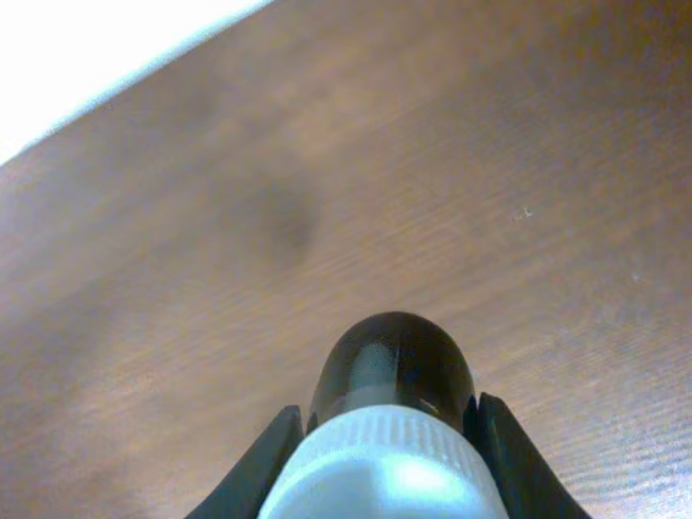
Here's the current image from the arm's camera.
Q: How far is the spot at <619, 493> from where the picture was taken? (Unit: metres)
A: roughly 0.245 metres
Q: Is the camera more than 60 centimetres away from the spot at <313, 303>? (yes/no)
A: no
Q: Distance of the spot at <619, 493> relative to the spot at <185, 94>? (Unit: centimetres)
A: roughly 39.8 centimetres
